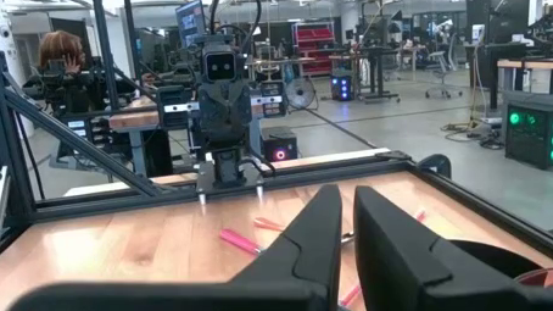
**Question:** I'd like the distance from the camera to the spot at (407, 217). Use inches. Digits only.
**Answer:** 3.2

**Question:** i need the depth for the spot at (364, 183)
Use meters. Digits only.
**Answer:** 0.748

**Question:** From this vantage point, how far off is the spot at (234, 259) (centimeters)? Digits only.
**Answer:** 53.2

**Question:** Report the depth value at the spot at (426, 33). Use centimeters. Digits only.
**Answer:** 455.7

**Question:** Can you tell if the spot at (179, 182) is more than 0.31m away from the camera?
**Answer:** Yes.

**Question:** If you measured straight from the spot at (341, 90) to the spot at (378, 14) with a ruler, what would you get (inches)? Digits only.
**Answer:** 38.3

